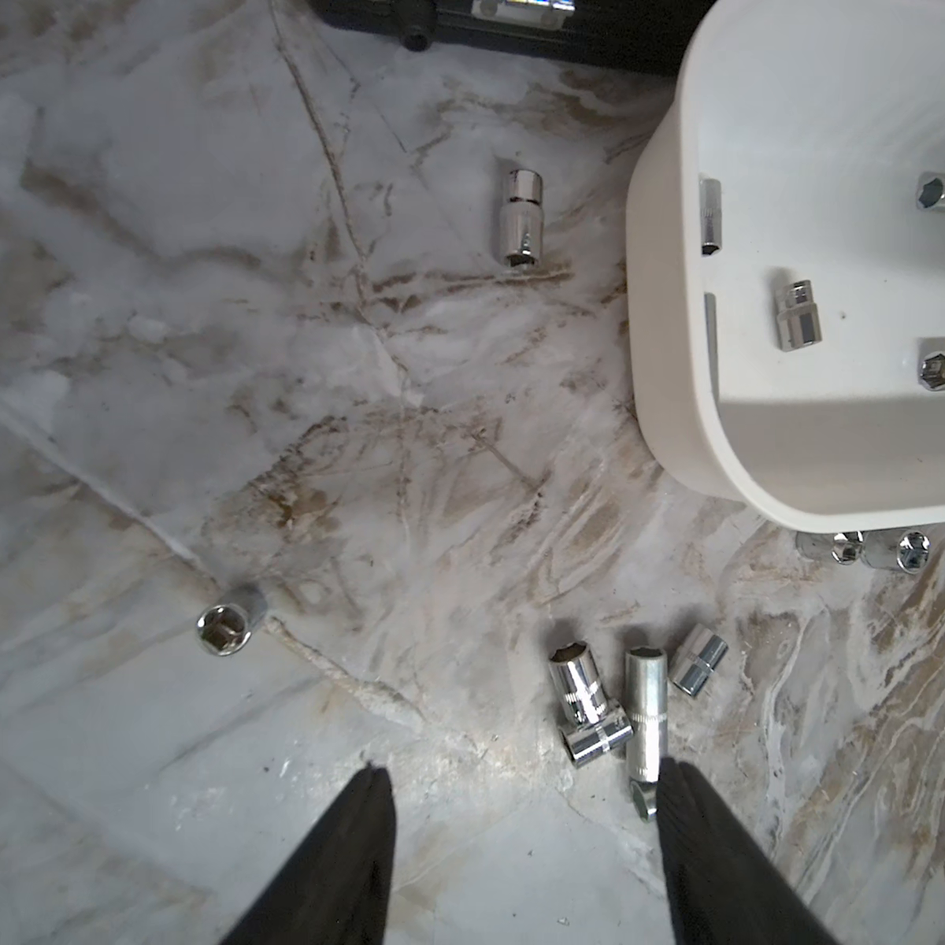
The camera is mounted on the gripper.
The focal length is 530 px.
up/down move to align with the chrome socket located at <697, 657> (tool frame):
67 mm down
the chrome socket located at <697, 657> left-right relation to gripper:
right
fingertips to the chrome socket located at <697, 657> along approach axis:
103 mm
